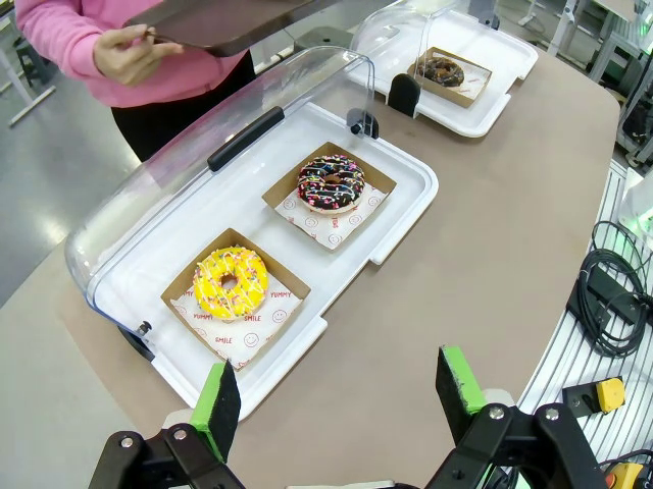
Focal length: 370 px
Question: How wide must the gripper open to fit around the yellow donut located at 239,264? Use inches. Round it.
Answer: 4 in

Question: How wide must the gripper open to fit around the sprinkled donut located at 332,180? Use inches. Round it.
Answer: 4 in

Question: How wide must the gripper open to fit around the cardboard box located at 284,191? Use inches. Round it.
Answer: 5 in

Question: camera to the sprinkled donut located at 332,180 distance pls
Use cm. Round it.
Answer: 50 cm

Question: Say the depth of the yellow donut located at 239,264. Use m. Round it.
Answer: 0.44 m

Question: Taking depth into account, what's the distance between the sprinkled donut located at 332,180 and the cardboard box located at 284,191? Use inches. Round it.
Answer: 3 in

